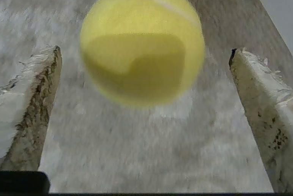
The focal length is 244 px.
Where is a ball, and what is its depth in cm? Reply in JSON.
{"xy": [142, 44], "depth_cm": 11.6}
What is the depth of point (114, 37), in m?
0.117
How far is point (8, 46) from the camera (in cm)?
18.3
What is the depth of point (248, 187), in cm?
20.5
